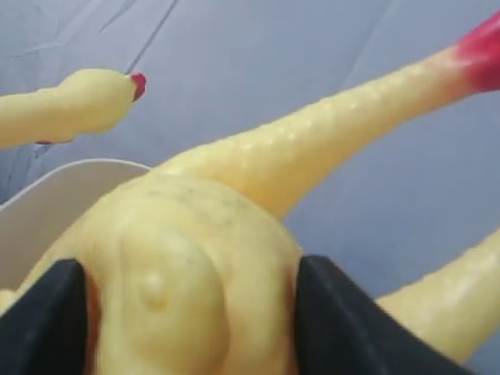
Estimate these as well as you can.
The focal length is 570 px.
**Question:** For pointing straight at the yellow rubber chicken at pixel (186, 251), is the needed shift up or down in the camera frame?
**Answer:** up

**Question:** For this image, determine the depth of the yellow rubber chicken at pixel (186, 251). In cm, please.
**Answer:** 9.4

